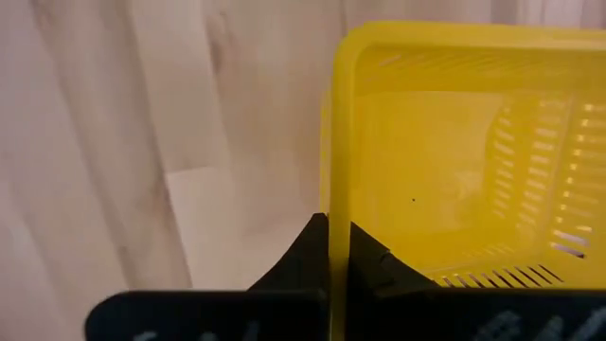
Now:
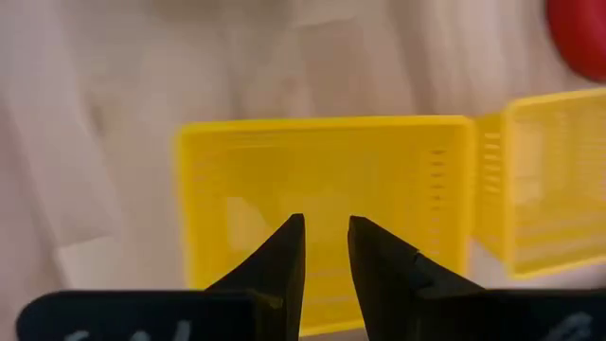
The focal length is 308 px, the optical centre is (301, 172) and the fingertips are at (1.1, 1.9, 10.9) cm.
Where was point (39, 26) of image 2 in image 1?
out of view
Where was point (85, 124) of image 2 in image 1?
[207, 54]
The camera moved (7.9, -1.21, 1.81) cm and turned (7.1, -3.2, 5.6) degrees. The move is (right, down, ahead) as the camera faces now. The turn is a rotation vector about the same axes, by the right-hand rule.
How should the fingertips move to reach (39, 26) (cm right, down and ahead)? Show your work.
Match in image 1: out of view, so can't triangulate
Depth ≈ 18.1 cm
Right of the camera ≈ -15.6 cm
Down from the camera ≈ -8.7 cm
Offset = (right, down, depth) - fingertips = (-15.6, -8.7, 18.1) - (1.1, 1.9, 10.9) = (-16.7, -10.6, 7.2) cm
Between the fingers? no
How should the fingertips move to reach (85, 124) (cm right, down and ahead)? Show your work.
Match in image 1: (207, 54)
Lens distortion: small
Without the rotation = (207, 54) rotated by (-7.1, 3.2, -5.6) degrees = (220, 106)
Shift in x = 220 - 85 = 135 px
Pixels from centre = 220 - 301 = -81 px
Depth = (focal length · move right - pixels from centre · move ahead) / shift = (308 · 7.9 - (-81) · 1.81) / 135 = (2433.2 - (-146.61)) / 135 = 2579.81 / 135 = 19.1 cm
Right of the camera ≈ -13.6 cm
Down from the camera ≈ -3.0 cm
Offset = (right, down, depth) - fingertips = (-13.6, -3.0, 19.1) - (1.1, 1.9, 10.9) = (-14.7, -4.9, 8.2) cm
Between the fingers? no
